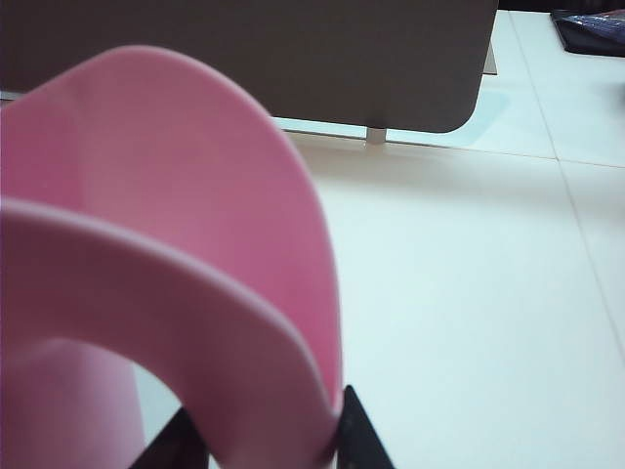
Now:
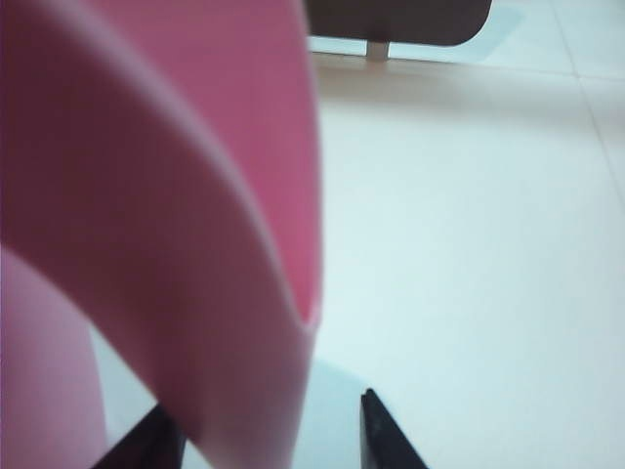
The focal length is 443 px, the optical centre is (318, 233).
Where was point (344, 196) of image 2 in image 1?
[345, 275]
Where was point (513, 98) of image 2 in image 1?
[499, 181]
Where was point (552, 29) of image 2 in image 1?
[536, 115]
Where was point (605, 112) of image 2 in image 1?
[585, 196]
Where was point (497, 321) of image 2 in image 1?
[485, 400]
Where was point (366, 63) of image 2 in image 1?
[366, 145]
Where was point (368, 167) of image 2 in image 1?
[368, 246]
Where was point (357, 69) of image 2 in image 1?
[357, 151]
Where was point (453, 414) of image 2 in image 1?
out of view
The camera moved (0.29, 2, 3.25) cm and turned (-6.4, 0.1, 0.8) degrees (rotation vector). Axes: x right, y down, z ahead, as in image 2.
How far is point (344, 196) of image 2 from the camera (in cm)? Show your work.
Match in image 1: (345, 275)
Lens distortion: small
Without the rotation = (345, 275) rotated by (6.4, -0.1, -0.8) degrees = (344, 225)
Parallax in y = 225 - 196 = 29 px
Pixels from centre = 225 - 233 = -8 px
Depth = (focal length · move down - pixels from centre · move ahead) / parallax = (443 · 2 - (-8) · 3.25) / 29 = (886 - (-26)) / 29 = 912 / 29 = 31.4 cm
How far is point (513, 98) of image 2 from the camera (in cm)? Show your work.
Match in image 1: (499, 181)
Lens distortion: small
Without the rotation = (499, 181) rotated by (6.4, -0.1, -0.8) degrees = (501, 127)
Parallax in y = 127 - 98 = 29 px
Pixels from centre = 127 - 233 = -106 px
Depth = (focal length · move down - pixels from centre · move ahead) / parallax = (443 · 2 - (-106) · 3.25) / 29 = (886 - (-344.5)) / 29 = 1230.5 / 29 = 42.4 cm
